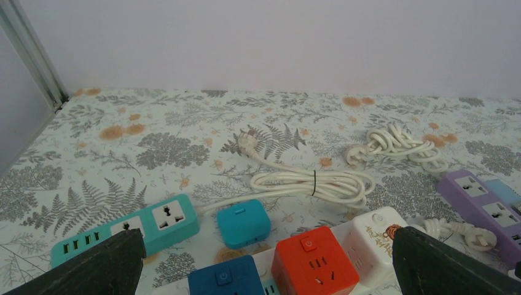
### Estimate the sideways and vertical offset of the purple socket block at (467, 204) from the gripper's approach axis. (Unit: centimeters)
29 to the right, 16 down

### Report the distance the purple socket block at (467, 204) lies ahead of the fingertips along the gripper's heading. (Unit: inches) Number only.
9

